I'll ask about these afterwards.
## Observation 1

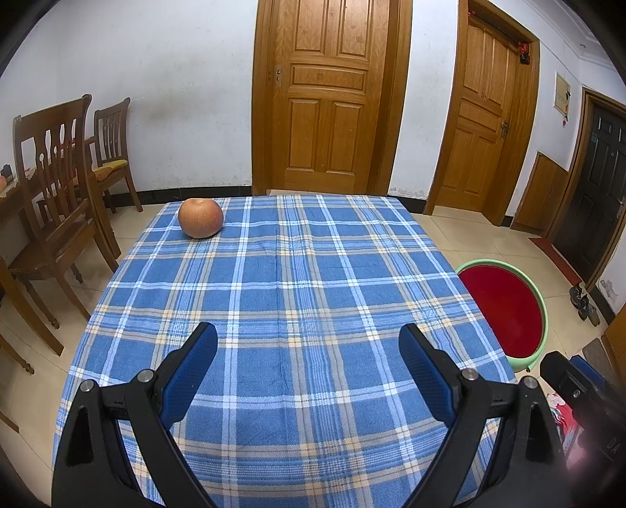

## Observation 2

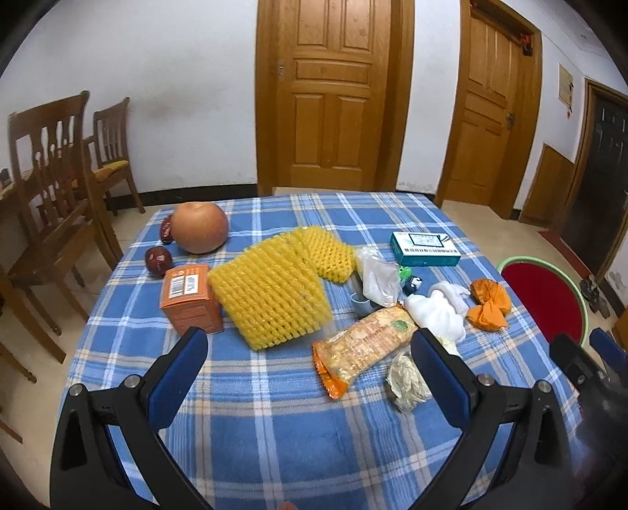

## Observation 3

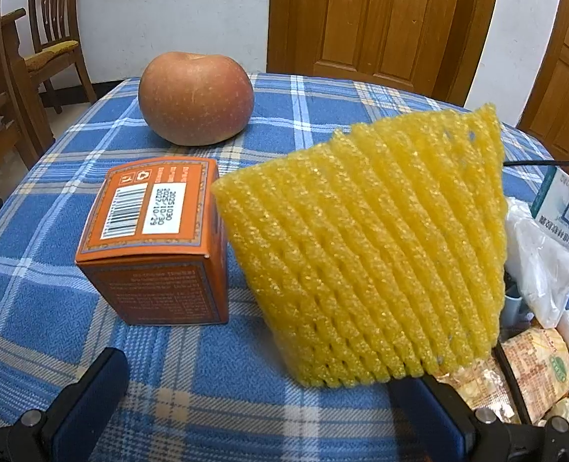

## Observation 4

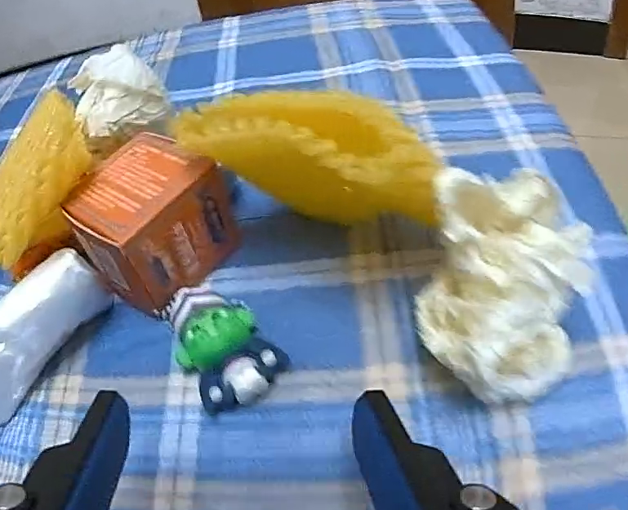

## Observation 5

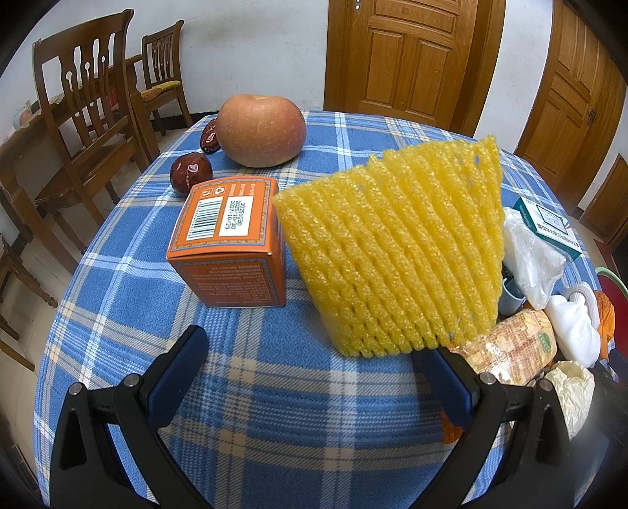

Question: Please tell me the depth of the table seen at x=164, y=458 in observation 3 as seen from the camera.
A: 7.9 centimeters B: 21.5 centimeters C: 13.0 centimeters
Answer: A

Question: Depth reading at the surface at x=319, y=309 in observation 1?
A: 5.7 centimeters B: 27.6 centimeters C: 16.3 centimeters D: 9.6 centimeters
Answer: B

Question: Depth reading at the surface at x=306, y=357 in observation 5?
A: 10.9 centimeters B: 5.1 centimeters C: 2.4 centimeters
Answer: A

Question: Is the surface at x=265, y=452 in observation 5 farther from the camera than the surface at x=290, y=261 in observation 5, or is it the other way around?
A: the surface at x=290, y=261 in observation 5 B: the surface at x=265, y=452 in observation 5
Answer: A

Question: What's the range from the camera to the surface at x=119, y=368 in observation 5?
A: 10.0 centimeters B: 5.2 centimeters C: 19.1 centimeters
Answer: A

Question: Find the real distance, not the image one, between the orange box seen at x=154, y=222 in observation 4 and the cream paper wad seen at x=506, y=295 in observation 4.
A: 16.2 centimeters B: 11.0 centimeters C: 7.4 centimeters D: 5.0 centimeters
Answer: B

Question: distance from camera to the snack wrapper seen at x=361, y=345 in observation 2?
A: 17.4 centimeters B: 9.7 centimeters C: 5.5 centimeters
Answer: A

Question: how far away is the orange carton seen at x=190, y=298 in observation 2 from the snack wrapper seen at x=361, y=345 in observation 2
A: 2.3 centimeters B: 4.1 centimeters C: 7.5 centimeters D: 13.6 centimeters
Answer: D

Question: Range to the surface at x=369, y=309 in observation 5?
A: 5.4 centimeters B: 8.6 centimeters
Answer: B

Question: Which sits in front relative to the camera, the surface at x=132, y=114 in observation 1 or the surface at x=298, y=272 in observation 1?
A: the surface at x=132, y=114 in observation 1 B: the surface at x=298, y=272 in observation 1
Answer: B

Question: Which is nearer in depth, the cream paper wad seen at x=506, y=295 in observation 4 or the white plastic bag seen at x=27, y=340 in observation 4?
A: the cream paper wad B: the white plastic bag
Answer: A

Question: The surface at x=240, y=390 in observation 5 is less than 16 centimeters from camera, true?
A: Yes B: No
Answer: A

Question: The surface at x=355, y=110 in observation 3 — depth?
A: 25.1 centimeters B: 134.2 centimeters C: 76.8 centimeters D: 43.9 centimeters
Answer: A

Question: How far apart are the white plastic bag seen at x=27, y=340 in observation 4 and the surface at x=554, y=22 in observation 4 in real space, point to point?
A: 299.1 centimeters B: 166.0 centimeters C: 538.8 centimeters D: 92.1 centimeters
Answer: B

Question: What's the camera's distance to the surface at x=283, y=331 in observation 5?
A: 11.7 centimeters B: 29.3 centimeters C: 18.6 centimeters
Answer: A

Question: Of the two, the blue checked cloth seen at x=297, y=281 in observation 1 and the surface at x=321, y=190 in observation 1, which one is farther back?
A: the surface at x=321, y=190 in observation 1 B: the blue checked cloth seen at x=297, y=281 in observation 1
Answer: A

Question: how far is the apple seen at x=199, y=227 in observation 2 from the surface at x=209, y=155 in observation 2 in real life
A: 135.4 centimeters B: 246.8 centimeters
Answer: A

